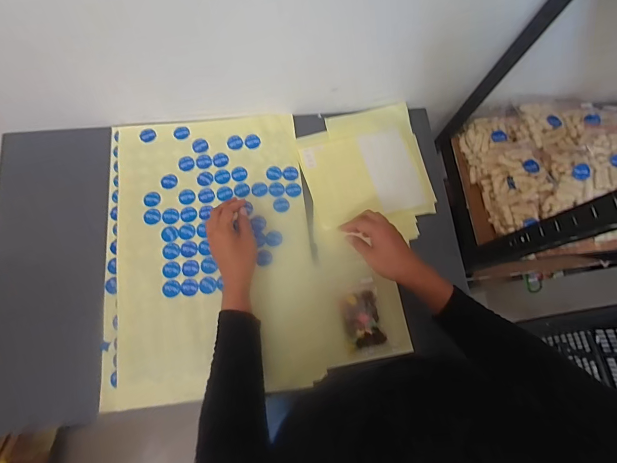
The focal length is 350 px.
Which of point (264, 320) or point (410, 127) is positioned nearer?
point (264, 320)

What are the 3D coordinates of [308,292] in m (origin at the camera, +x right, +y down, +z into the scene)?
(0.000, 0.104, 0.589)

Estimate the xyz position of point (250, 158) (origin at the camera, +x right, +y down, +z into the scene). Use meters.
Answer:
(-0.106, -0.135, 0.644)

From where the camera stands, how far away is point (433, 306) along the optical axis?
1.642ft

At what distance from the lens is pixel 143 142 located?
0.635m

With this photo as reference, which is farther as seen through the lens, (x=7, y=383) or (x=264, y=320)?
(x=7, y=383)

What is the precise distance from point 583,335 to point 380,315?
0.765 meters

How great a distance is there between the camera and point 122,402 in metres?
0.517

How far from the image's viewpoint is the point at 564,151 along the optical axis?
0.628 meters

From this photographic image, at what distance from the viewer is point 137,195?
1.994 ft

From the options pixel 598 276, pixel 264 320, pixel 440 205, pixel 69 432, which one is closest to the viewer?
pixel 264 320

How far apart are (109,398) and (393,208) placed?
0.541 meters

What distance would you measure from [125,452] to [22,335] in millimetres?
612

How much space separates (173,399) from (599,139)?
2.756ft

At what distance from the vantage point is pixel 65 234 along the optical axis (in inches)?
40.44

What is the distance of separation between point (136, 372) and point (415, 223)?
517 millimetres

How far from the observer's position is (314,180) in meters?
0.630

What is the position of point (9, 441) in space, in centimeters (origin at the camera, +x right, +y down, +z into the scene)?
(-80.8, 56.5, 94.1)

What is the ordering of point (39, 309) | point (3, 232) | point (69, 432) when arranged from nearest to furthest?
point (3, 232) → point (39, 309) → point (69, 432)

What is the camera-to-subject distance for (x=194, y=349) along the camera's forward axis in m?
0.552

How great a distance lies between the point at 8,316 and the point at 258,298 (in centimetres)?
78.8

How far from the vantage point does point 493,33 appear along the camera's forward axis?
0.558 metres

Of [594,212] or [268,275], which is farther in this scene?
[268,275]
